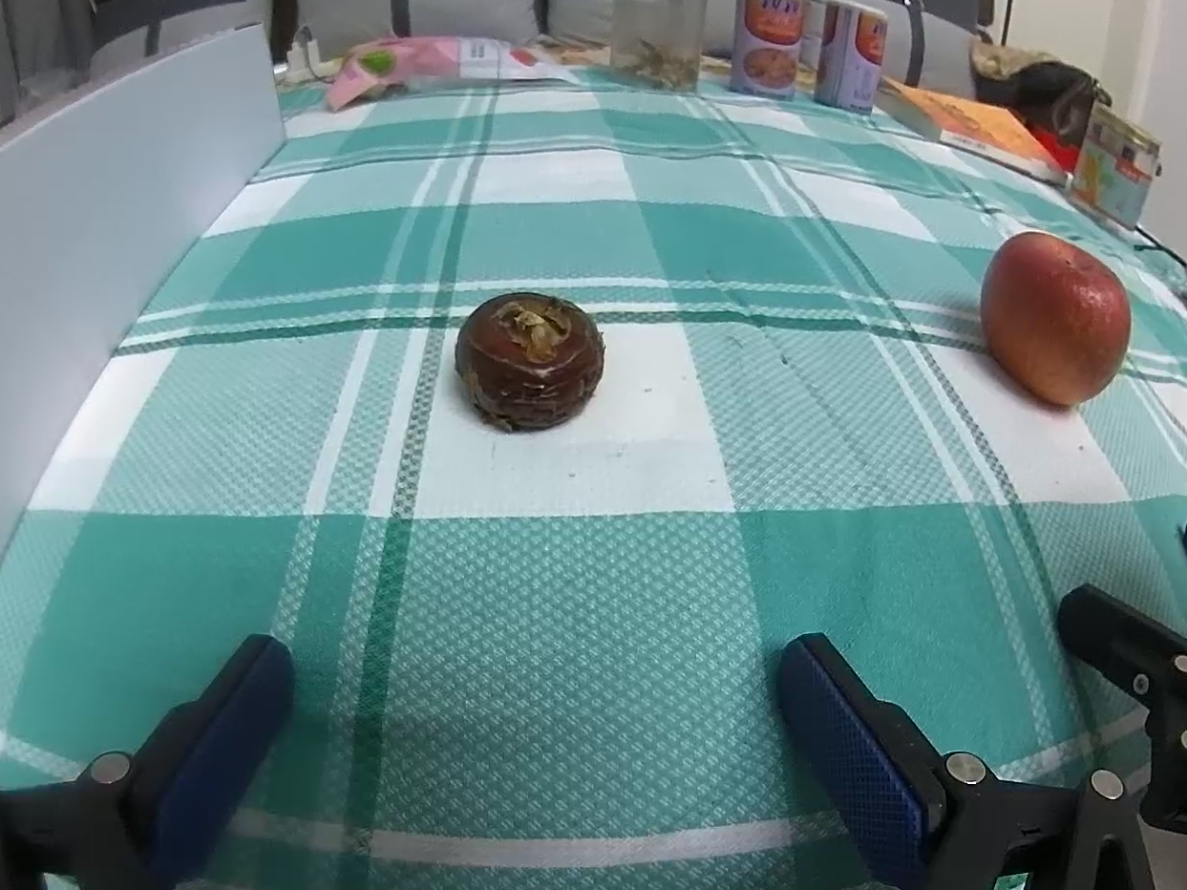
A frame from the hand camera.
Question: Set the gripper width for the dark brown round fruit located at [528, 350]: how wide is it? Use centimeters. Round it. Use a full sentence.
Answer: The span of the dark brown round fruit located at [528, 350] from edge to edge is 4 cm.

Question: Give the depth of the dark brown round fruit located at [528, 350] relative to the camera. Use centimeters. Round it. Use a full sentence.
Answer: From where the picture was taken, the dark brown round fruit located at [528, 350] is about 14 cm away.

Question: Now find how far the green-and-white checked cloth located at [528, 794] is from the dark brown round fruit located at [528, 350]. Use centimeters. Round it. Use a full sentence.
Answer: The distance of the dark brown round fruit located at [528, 350] from the green-and-white checked cloth located at [528, 794] is about 10 cm.

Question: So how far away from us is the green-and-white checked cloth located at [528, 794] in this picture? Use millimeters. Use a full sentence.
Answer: From the viewpoint of this photo, the green-and-white checked cloth located at [528, 794] is 94 mm away.

